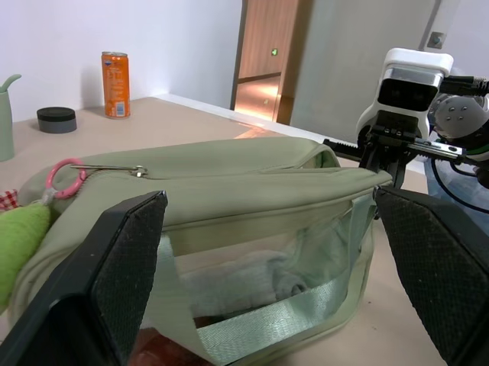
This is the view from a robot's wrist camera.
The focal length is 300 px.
Length of the orange can?
Options: 286 mm | 144 mm | 72 mm
Answer:
144 mm
width of the orange can?
Options: 57 mm | 37 mm | 88 mm | 137 mm
Answer:
57 mm
How far does the camera sit from the green pouch?
Options: 160 mm | 75 mm
Answer:
160 mm
